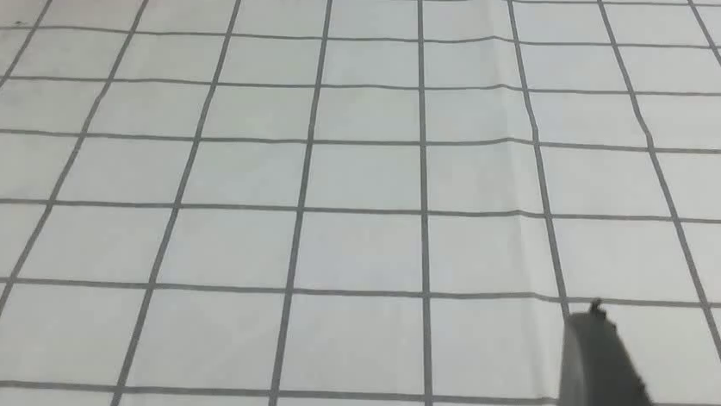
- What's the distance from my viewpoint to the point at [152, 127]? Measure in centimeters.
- 32.8 cm.
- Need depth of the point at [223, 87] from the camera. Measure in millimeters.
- 345 mm.
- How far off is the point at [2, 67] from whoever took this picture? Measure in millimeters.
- 364 mm.
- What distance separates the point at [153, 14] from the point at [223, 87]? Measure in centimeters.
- 7.8 cm.
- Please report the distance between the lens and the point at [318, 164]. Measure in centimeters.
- 30.6 cm.
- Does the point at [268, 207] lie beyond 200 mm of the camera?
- Yep.
